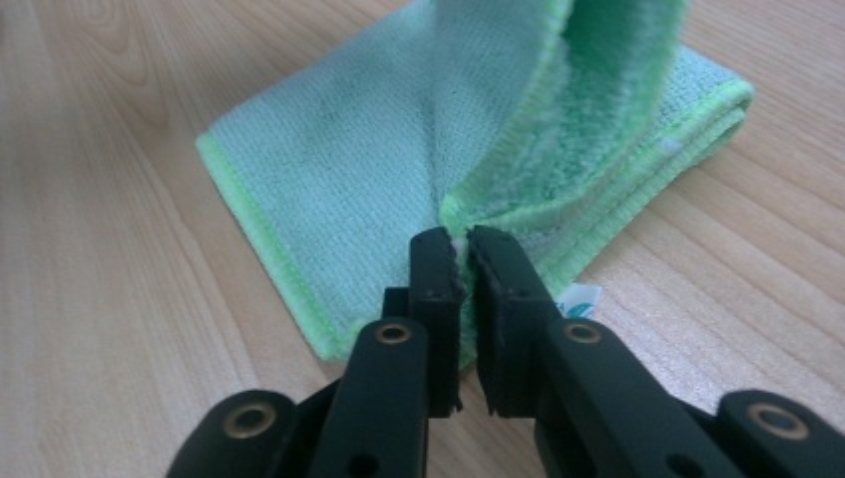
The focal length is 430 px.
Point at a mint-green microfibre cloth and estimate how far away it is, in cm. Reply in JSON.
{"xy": [509, 114], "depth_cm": 10.4}
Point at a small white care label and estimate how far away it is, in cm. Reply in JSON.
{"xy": [576, 303], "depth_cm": 9.6}
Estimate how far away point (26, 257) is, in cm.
17.0
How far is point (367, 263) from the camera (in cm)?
10.1
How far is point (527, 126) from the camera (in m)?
0.094
